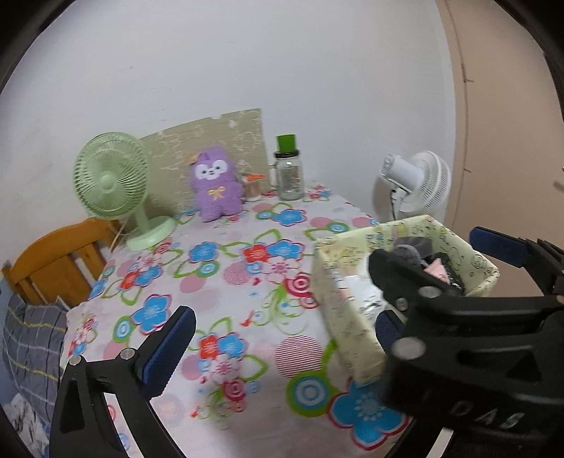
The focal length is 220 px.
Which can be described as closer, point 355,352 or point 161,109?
point 355,352

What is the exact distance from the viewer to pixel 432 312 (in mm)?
53

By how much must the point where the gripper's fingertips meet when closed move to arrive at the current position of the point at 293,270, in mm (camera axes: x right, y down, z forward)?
(15, 5, 236)

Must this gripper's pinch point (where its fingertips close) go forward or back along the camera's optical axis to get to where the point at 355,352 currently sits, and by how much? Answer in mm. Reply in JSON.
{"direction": "forward", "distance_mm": 37}

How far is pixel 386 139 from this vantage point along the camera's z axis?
0.756 m

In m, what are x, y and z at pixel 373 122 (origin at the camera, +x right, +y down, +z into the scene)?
(0.353, -0.488, 0.704)

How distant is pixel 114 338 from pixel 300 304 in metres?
0.322

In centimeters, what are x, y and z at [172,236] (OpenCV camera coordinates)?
(-30.1, -2.5, 53.1)

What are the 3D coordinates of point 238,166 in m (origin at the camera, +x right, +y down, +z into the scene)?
(-0.146, -0.258, 0.656)

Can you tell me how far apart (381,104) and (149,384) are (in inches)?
38.42

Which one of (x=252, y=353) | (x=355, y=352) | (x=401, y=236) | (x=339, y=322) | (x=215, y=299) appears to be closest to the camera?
(x=355, y=352)

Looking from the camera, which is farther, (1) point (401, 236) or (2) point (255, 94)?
(2) point (255, 94)

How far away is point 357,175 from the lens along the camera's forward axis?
0.804 metres

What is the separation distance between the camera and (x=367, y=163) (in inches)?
31.12

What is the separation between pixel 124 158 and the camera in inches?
13.68

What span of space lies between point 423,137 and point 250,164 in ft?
2.752

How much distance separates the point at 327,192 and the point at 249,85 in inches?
16.71

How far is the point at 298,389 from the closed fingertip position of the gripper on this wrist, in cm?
13.8

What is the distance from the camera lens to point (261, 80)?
1.728 feet

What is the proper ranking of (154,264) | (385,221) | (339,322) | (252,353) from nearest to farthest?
(339,322) → (252,353) → (154,264) → (385,221)

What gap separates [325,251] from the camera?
0.832 ft

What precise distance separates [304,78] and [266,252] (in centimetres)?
59.1

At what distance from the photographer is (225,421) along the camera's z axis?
0.168m

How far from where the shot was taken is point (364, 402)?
17.1 cm

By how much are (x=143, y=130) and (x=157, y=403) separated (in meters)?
0.686

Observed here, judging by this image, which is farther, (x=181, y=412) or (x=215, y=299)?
(x=215, y=299)

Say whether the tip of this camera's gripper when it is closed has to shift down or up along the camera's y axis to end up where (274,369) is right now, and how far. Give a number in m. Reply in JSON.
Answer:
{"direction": "down", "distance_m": 0.107}
